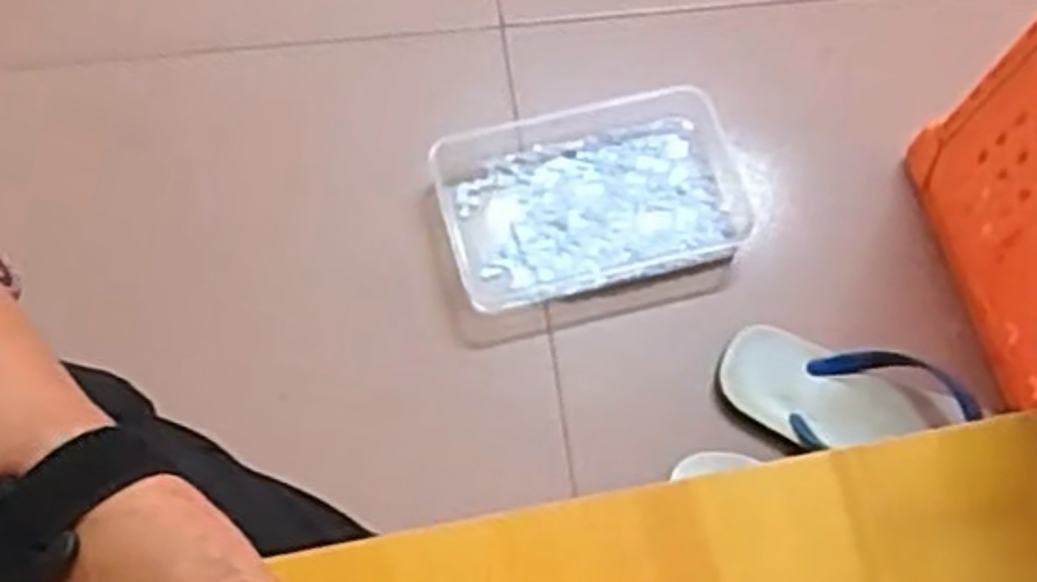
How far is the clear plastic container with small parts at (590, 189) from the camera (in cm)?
93.8
